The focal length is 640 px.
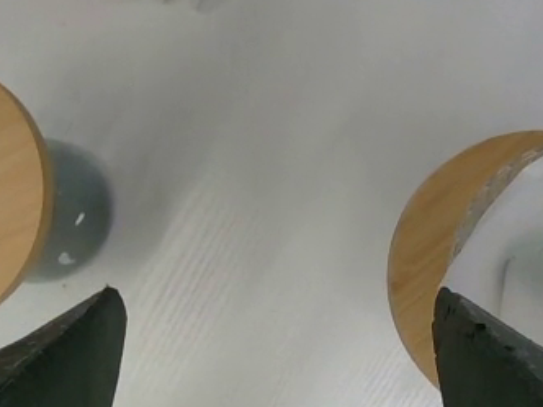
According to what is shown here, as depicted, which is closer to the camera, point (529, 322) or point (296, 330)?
point (529, 322)

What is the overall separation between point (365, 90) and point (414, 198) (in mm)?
163

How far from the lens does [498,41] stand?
401 mm

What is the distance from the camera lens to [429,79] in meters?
0.402

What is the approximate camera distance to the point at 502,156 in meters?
0.254

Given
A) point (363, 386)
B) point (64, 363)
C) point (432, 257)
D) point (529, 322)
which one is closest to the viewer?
point (64, 363)

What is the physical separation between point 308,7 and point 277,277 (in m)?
0.172

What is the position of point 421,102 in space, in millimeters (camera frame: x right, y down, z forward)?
(94, -64, 401)

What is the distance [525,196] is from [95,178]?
29.2cm

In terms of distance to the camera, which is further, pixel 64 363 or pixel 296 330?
pixel 296 330

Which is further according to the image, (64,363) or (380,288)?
(380,288)

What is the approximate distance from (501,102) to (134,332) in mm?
272

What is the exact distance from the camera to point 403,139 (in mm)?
400

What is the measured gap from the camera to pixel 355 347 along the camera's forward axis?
39.4 centimetres

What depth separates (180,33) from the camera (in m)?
0.414

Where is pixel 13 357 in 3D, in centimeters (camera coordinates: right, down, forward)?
(-4.0, 2.4, 10.1)

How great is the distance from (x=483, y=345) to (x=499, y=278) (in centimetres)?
8.3

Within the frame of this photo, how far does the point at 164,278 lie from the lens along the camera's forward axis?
0.404m

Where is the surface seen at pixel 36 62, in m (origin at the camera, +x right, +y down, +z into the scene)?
(-0.150, -0.090, 0.418)

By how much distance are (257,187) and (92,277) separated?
118 mm

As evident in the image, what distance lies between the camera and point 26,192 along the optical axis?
267 mm

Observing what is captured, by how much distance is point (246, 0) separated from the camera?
0.413 m

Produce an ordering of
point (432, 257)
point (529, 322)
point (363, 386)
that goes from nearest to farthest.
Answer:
1. point (529, 322)
2. point (432, 257)
3. point (363, 386)
